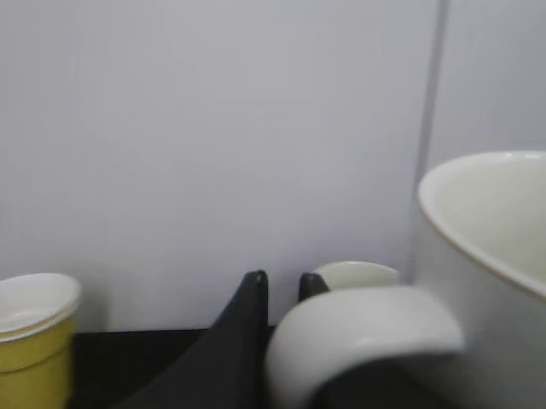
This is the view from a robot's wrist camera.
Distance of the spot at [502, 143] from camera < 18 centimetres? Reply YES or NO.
NO

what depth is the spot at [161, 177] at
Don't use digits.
forty-four centimetres

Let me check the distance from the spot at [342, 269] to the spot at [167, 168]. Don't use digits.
twenty-one centimetres

